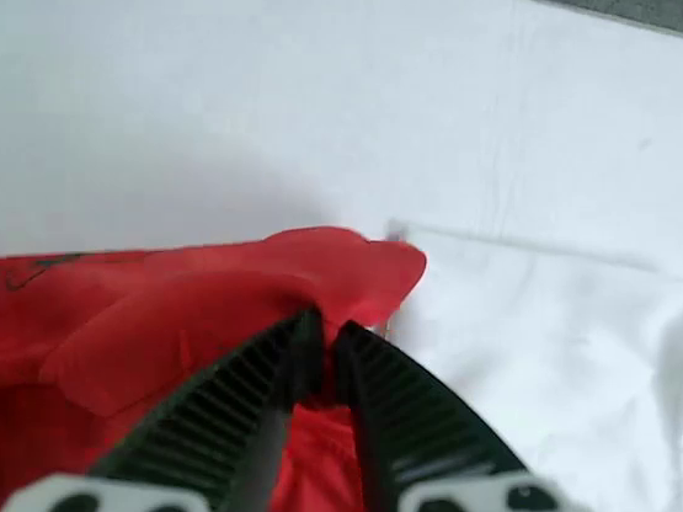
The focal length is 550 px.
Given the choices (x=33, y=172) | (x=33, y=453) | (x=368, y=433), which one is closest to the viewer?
(x=368, y=433)

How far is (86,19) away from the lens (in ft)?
1.02

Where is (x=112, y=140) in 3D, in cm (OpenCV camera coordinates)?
(-12.2, -6.2, 30.0)

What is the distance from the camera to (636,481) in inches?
10.61

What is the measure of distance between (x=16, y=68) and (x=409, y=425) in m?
0.31

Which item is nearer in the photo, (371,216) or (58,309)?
(58,309)

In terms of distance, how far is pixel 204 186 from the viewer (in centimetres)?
30.0

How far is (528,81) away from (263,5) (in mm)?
162

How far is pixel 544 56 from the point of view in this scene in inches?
13.15

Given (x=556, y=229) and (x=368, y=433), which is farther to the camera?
(x=556, y=229)

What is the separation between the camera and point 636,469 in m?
0.27

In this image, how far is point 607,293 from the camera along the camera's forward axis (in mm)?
300

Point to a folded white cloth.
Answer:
(563, 362)

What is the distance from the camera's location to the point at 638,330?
29.4cm

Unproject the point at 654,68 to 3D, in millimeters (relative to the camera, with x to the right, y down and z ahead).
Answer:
(193, -116, 339)

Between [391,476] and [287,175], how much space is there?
23.8 centimetres

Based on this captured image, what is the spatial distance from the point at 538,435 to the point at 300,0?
0.27 meters

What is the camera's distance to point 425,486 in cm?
8.0
